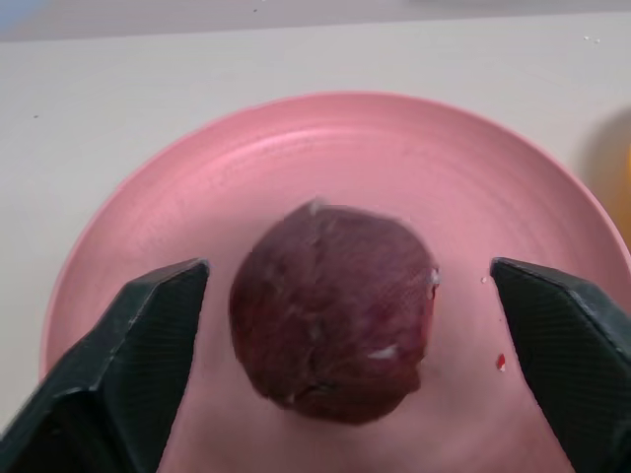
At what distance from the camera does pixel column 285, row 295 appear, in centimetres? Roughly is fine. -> About 10 centimetres.
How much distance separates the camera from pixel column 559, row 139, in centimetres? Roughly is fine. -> About 20 centimetres.
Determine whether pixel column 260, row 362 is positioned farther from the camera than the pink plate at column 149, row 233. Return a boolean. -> False
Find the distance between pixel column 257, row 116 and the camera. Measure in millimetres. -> About 205 millimetres.
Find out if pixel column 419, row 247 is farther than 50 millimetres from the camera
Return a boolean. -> True
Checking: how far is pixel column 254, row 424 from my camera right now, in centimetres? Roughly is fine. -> About 11 centimetres.
